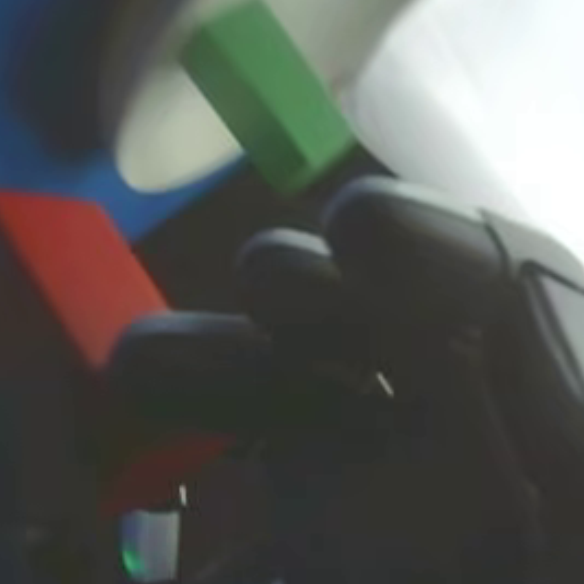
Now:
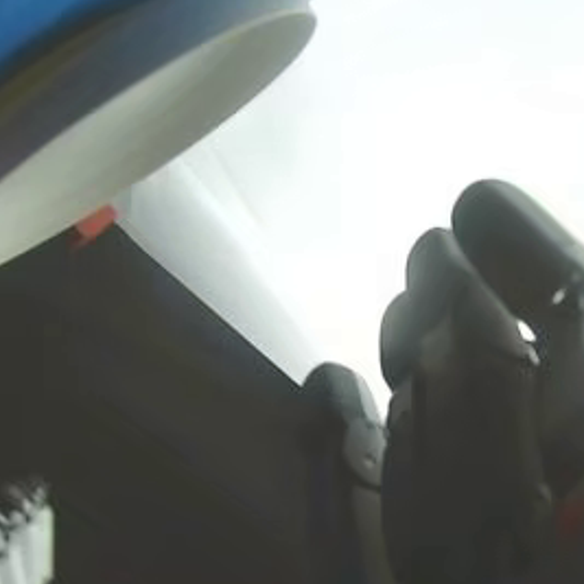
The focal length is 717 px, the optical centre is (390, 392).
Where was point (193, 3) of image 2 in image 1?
out of view
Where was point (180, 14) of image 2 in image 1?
out of view
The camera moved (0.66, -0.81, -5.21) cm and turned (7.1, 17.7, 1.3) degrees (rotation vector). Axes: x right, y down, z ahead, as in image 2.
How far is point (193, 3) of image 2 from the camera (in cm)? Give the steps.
Same point in image 1: out of view, so can't triangulate
Depth by eye ≈ 22.0 cm
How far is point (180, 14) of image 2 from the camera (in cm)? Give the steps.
Same point in image 1: out of view, so can't triangulate
Depth by eye ≈ 21.7 cm
